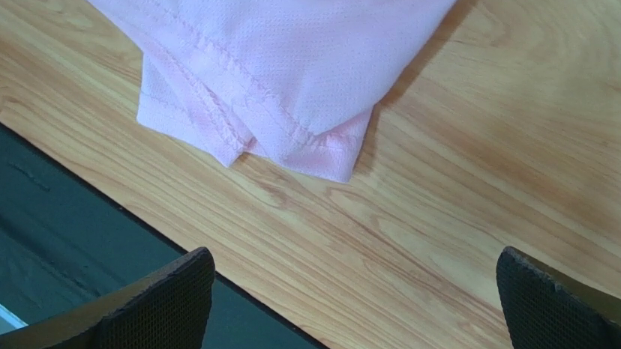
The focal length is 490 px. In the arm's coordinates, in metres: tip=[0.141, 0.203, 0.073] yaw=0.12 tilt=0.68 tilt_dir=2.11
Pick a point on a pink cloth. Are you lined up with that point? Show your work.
Pink cloth: at (280, 21)
Where the gripper would land, going straight down: (406, 199)
Error right in the picture ≈ -0.048 m
Error up in the picture ≈ 0.073 m
Picture right, in the arm's axes = (cos(yaw), sin(yaw)) = (cos(0.12), sin(0.12)) = (0.993, 0.120)
Picture up, in the arm's axes = (-sin(yaw), cos(yaw)) = (-0.120, 0.993)
Move = error right × picture right + error up × picture up = -0.048 × (0.993, 0.120) + 0.073 × (-0.120, 0.993) = (-0.056, 0.067) m
Target = tip + move = (0.141, 0.203) + (-0.056, 0.067) = (0.085, 0.270) m
Length of the move = √((-0.056)² + 0.067²) = 0.087 m
Lined up (within 0.02 m)? 0.087 ≥ 0.02, so no
